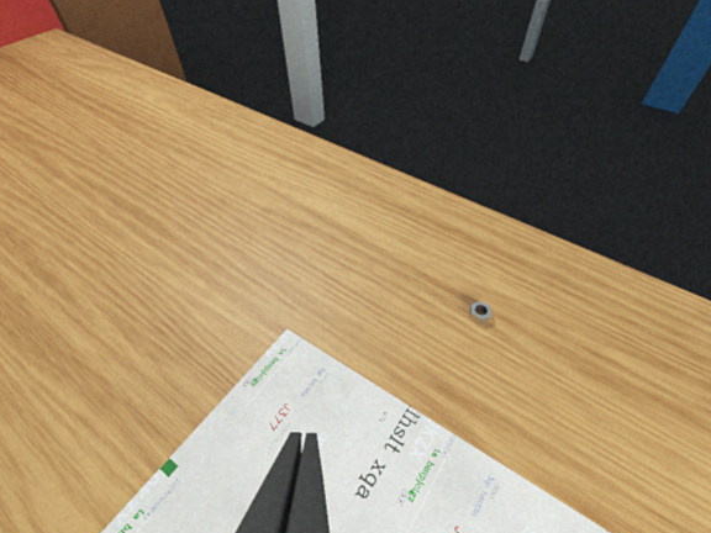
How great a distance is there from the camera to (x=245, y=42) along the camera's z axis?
7.795ft

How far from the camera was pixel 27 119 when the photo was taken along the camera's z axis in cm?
56.6

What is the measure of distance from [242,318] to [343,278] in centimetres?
9.7

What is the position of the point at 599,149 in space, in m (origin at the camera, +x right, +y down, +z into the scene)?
(0.990, -0.472, 1.632)

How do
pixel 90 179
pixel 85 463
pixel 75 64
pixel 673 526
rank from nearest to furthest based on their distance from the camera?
pixel 673 526, pixel 85 463, pixel 90 179, pixel 75 64

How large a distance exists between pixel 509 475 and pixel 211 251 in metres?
0.32

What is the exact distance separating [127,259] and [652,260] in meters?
1.43

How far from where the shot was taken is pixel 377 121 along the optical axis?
179.5 cm

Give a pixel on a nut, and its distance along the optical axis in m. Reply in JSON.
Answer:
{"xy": [483, 309], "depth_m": 0.343}

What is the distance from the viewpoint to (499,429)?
28.1 centimetres

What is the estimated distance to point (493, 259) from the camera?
38.5cm

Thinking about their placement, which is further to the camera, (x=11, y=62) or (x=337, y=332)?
(x=11, y=62)

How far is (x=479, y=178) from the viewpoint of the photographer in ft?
5.00

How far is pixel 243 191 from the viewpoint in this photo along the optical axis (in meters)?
0.46

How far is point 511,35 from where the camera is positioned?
7.834 feet

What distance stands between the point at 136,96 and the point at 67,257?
1.060 ft

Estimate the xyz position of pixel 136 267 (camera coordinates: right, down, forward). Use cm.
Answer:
(-21.1, 0.1, 38.5)
